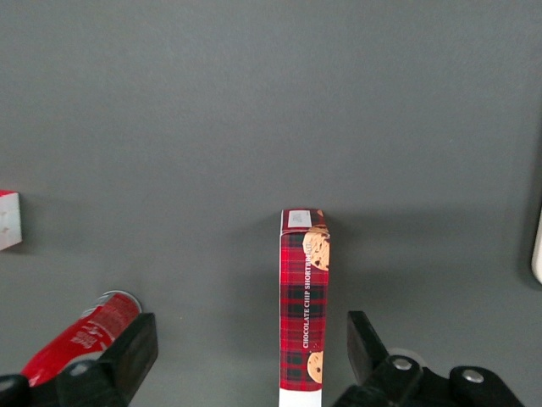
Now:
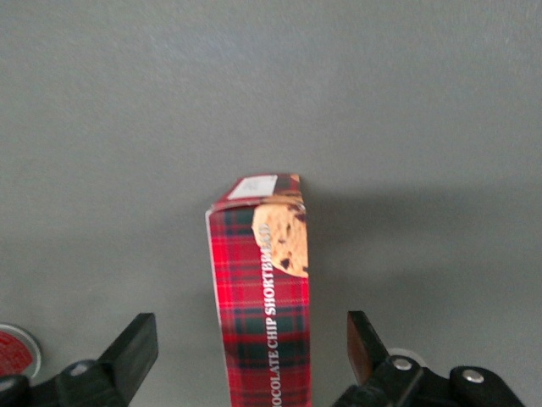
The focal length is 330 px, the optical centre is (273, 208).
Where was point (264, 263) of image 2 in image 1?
[307, 262]
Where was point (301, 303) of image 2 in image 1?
[323, 284]
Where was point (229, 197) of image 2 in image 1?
[288, 226]
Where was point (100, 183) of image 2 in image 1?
[196, 205]
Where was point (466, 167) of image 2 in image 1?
[426, 212]
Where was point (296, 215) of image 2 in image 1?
[325, 239]
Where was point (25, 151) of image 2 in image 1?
[152, 182]
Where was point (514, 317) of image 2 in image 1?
[453, 309]
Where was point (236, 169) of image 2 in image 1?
[283, 203]
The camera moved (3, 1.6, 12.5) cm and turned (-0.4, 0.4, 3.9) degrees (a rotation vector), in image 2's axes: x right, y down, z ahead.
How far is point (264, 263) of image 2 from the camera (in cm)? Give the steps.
In image 1: (307, 262)
Lens distortion: small
With the camera's turn undone = (307, 262) rotated by (0.4, -0.4, -3.9) degrees = (308, 257)
Disparity in x = 308 - 264 = 44 px
Pixels from centre = 308 - 273 = 35 px
Depth = (focal length * move right - pixels from centre * move ahead) / disparity = (330 * 3 - 35 * 12.5) / 44 = (990 - 437.5) / 44 = 552.5 / 44 = 12.6 cm
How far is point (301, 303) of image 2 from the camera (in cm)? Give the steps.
In image 1: (323, 284)
Lens distortion: small
With the camera's turn undone = (323, 284) rotated by (0.4, -0.4, -3.9) degrees = (326, 278)
Disparity in x = 326 - 301 = 25 px
Pixels from centre = 326 - 273 = 53 px
Depth = (focal length * move right - pixels from centre * move ahead) / disparity = (330 * 3 - 53 * 12.5) / 25 = (990 - 662.5) / 25 = 327.5 / 25 = 13.1 cm
